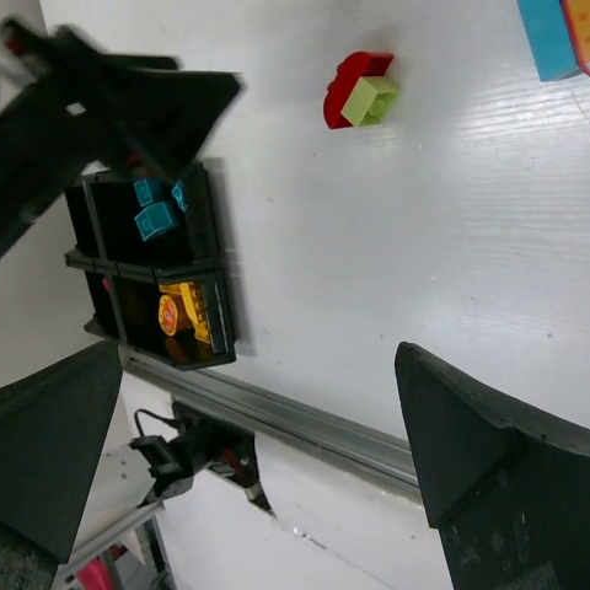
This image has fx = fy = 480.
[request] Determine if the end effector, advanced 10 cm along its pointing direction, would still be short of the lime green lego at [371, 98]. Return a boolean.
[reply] true
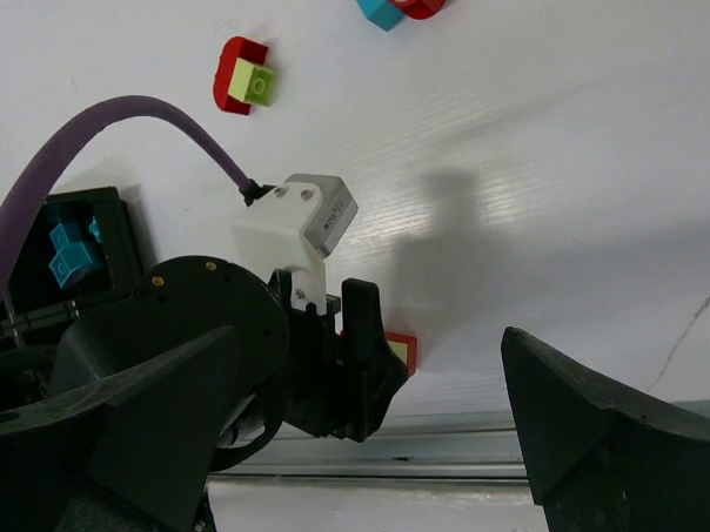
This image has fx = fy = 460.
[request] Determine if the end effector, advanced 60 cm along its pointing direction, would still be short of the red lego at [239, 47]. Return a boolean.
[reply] false
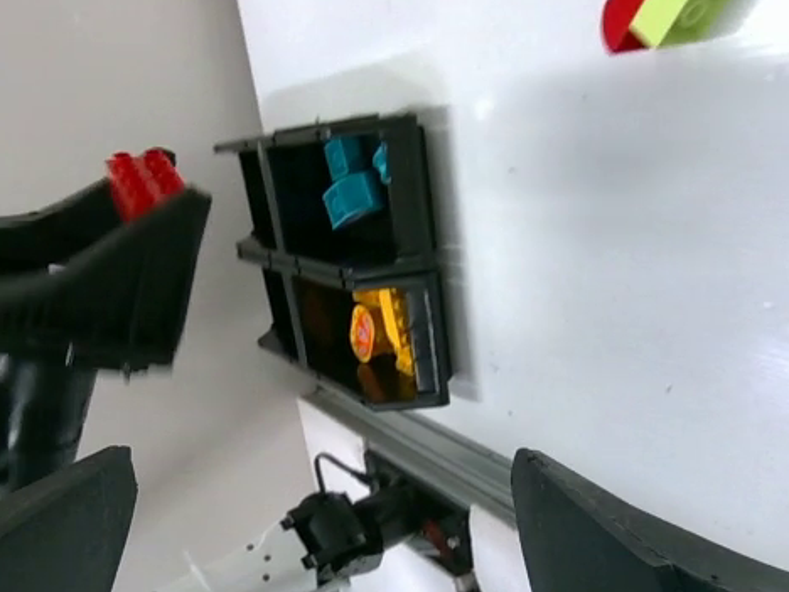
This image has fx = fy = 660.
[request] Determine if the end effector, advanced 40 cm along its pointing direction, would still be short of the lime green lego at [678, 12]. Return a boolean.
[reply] false
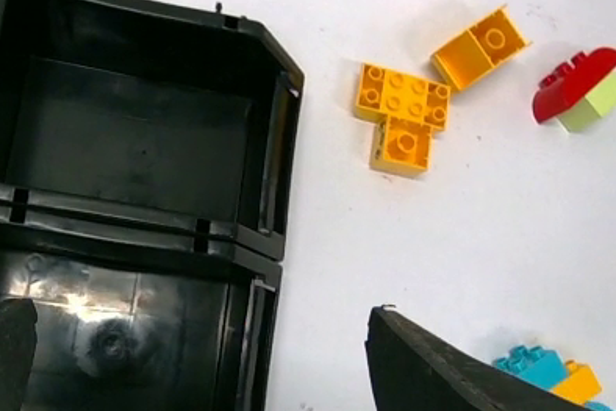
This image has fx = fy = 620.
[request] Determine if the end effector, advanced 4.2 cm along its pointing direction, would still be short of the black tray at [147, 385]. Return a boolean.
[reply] true
